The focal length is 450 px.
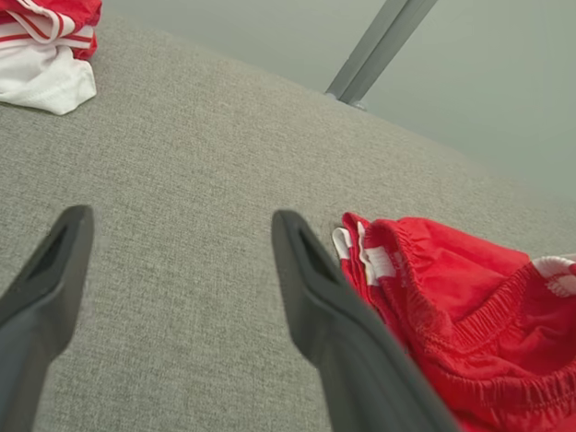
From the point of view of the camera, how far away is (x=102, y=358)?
175mm

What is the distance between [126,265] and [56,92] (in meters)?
0.12

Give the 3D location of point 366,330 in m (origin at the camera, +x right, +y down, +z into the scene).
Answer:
(0.013, 0.020, 0.085)

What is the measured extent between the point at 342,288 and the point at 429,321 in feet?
0.55

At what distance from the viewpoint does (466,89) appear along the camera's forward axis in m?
0.83

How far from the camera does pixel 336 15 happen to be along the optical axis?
2.264ft

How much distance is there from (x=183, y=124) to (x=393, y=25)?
532 mm

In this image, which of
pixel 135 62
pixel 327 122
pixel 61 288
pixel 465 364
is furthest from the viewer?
pixel 327 122

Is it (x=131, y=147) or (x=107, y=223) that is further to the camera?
(x=131, y=147)

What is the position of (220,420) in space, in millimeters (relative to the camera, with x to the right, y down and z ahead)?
(-28, 86, 189)

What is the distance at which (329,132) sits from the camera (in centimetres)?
39.6

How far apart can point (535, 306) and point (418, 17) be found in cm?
56.7

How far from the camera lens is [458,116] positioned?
34.35 inches

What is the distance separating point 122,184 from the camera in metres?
0.23

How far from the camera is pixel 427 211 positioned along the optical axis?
377 millimetres

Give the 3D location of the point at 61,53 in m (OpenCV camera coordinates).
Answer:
(-0.135, -0.100, 0.246)

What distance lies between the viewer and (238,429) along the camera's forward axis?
0.19 meters

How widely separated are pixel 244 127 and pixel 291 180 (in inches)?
2.20

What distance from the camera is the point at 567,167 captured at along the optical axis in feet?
3.17

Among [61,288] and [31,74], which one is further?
[31,74]

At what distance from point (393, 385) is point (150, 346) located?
139 millimetres

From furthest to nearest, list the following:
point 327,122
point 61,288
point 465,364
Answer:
point 327,122 > point 465,364 > point 61,288

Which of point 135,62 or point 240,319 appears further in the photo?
point 135,62
